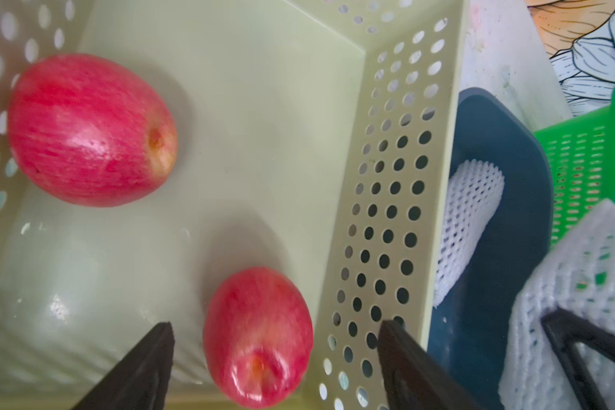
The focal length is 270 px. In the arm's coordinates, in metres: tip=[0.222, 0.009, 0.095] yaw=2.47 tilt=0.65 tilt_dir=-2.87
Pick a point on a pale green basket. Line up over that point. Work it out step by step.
Pale green basket: pixel (381, 204)
Where the gripper would land: (240, 293)
Offset right in the picture ~ 0.097 m
Offset up in the picture ~ 0.043 m
Picture right, in the arm's axes = (cos(yaw), sin(yaw)) = (cos(2.47), sin(2.47)) = (-0.783, 0.622)
Picture up, in the arm's axes = (-sin(yaw), cos(yaw)) = (-0.622, -0.783)
Move = offset right * picture right + offset up * picture up = 0.097 * (-0.783, 0.622) + 0.043 * (-0.622, -0.783) = (-0.103, 0.027) m
Target = tip + move = (0.222, 0.009) + (-0.103, 0.027) = (0.119, 0.036) m
Length of the move = sqrt((-0.103)**2 + 0.027**2) = 0.106 m
Lined up before the move (within 0.02 m)? 0.106 >= 0.02, so no
